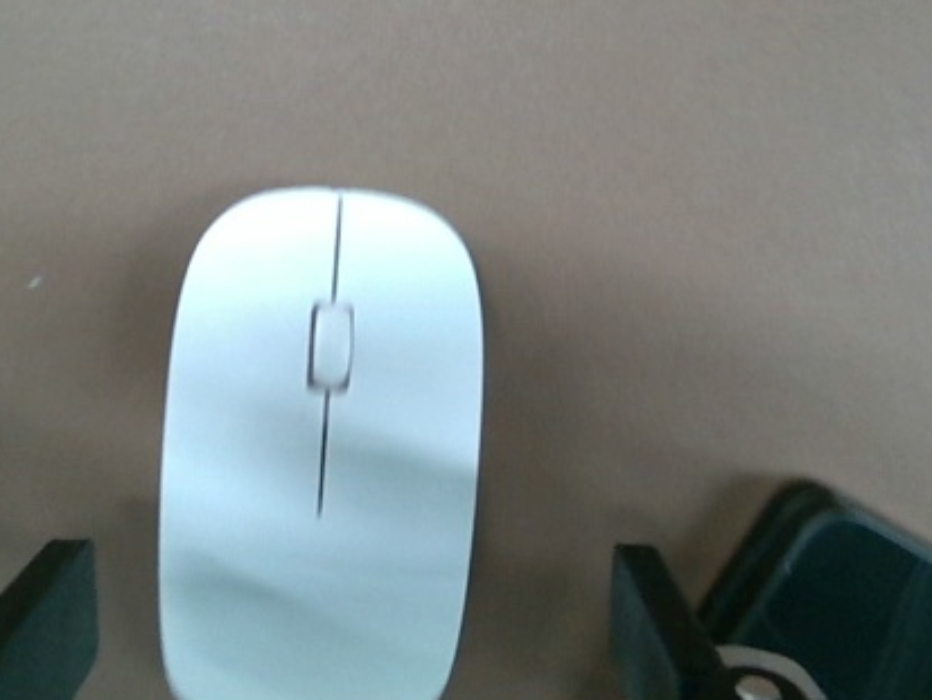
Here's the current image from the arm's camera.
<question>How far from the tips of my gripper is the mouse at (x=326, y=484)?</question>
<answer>1.6 cm</answer>
